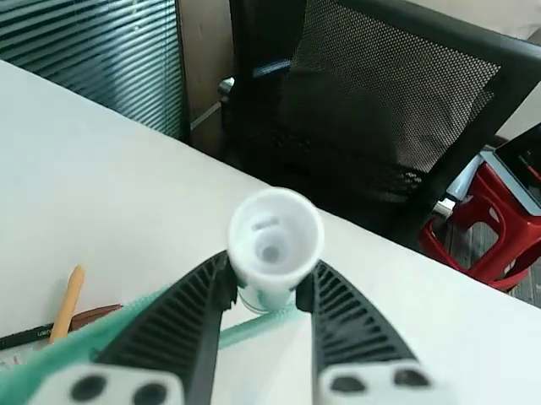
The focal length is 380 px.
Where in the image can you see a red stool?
(499, 228)

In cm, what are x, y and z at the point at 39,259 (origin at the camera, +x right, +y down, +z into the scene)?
(-21.6, 6.0, 36.7)

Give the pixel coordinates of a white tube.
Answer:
[275,237]

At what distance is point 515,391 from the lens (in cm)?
35.9

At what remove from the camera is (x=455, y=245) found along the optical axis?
4.630 ft

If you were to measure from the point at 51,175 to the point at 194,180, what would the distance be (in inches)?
6.20

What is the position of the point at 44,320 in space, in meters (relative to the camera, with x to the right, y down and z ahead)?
(-0.191, 0.107, 0.333)

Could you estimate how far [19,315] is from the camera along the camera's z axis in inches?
13.05

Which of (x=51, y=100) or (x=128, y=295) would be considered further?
(x=51, y=100)

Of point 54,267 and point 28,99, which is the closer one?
point 54,267

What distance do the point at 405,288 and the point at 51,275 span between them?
1.159 ft

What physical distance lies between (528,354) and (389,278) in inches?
6.00

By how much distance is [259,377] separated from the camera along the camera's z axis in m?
0.33

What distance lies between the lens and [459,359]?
0.37 meters

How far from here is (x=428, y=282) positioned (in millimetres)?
421

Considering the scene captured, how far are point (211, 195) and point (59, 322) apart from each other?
20.2cm

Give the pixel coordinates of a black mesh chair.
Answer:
(379, 109)

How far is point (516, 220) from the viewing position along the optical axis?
3.380ft

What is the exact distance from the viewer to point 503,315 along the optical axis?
40.9 cm
